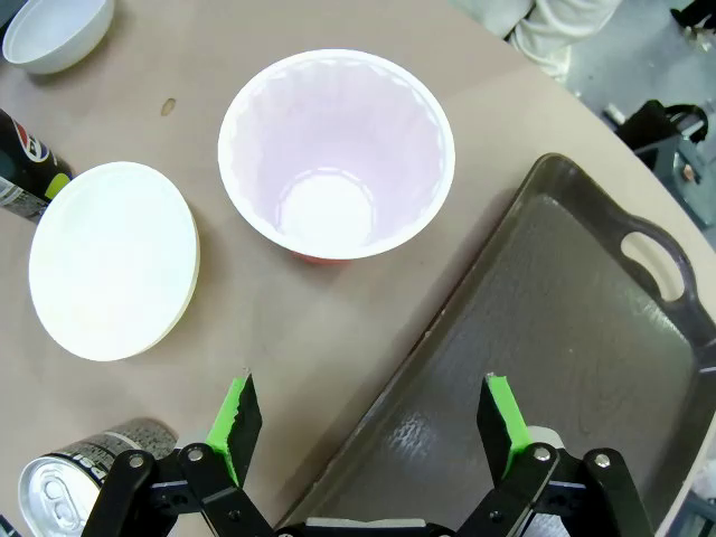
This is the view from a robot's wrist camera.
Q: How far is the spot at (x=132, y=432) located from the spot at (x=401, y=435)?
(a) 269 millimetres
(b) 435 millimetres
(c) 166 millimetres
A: (c)
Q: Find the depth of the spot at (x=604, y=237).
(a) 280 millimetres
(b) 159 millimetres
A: (a)
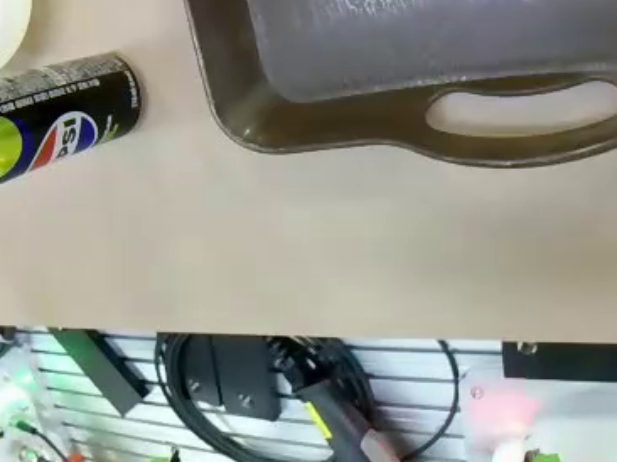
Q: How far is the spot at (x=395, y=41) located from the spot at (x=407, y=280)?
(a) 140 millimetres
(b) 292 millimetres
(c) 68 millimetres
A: (a)
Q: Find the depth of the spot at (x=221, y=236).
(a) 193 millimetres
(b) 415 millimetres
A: (b)
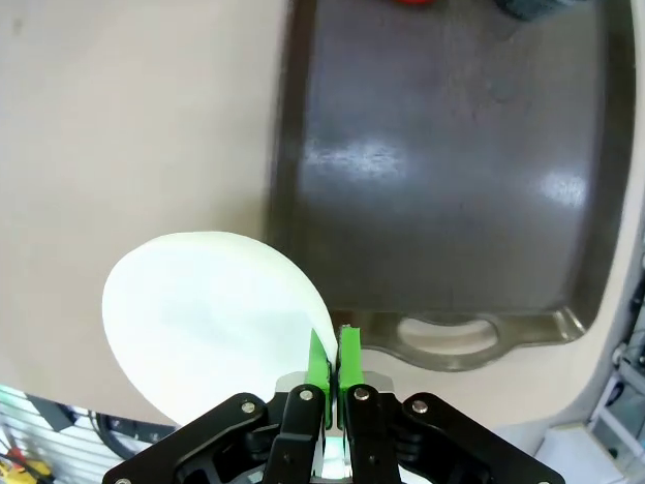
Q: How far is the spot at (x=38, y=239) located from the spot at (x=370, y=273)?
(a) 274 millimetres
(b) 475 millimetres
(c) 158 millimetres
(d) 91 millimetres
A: (a)
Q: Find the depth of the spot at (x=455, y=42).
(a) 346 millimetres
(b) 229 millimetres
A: (b)
